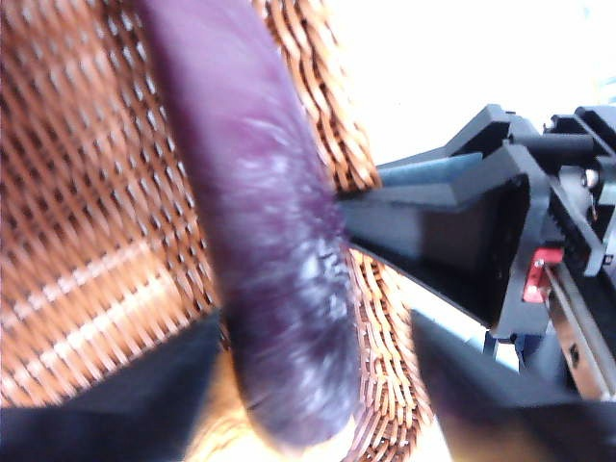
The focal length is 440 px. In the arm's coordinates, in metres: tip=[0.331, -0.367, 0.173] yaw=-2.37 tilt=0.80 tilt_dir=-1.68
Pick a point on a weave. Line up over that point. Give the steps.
Weave: pixel (185, 252)
Spot straight below the gripper: (315, 320)
Offset right in the image ~ -0.007 m
Offset up in the image ~ 0.025 m
Image right, in the arm's axes = (cos(yaw), sin(yaw)) = (cos(-2.37), sin(-2.37)) = (-0.717, -0.697)
Image up, in the arm's axes = (-sin(yaw), cos(yaw)) = (0.697, -0.717)
Move = offset right * image right + offset up * image up = -0.007 * (-0.717, -0.697) + 0.025 * (0.697, -0.717) = (0.022, -0.013) m
Target = tip + move = (0.331, -0.367) + (0.022, -0.013) = (0.353, -0.380) m
Length of the move = sqrt(0.022**2 + (-0.013)**2) = 0.026 m
Lined up before the move (within 0.02 m)? 0.026 >= 0.02, so no
